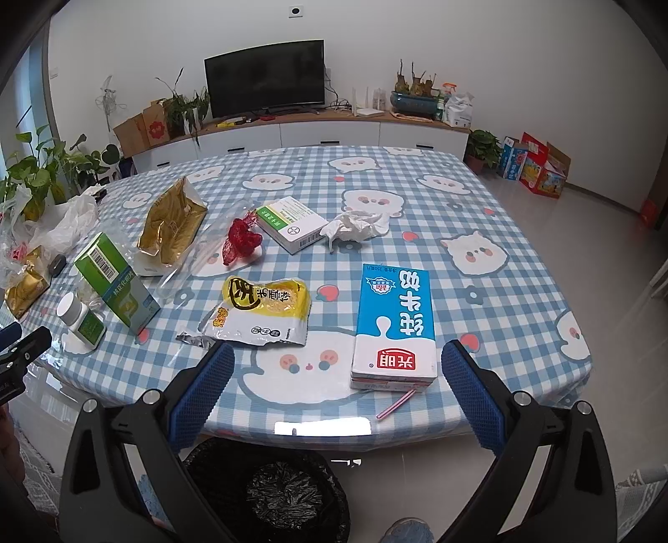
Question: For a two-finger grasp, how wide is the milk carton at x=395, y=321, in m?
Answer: ~0.063 m

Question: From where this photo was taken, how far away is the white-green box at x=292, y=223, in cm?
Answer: ~32.2 cm

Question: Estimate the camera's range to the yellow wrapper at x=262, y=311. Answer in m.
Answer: ~0.246 m

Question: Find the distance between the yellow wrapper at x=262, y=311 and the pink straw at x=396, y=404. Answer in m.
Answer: ~0.152 m

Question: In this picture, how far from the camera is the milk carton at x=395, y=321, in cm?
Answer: ~20.2 cm

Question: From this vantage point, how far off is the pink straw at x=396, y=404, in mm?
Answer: ~185 mm

